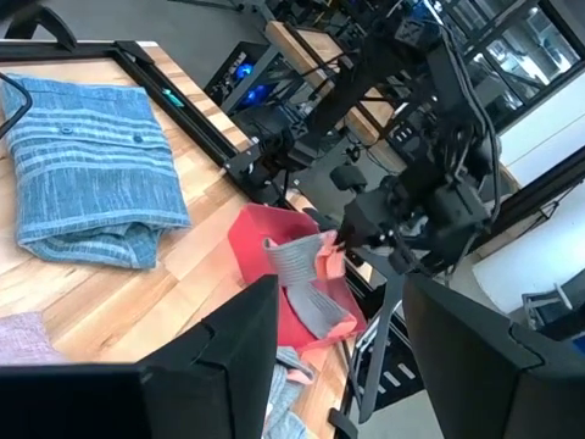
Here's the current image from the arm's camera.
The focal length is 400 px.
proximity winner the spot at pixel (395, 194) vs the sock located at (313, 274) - the spot at pixel (395, 194)
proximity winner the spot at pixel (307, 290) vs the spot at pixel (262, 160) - the spot at pixel (307, 290)
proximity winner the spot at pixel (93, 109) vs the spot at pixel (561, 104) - the spot at pixel (93, 109)
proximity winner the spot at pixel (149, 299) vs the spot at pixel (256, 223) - the spot at pixel (149, 299)
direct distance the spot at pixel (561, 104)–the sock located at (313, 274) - 430.7 centimetres
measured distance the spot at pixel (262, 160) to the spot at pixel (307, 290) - 28.1 centimetres
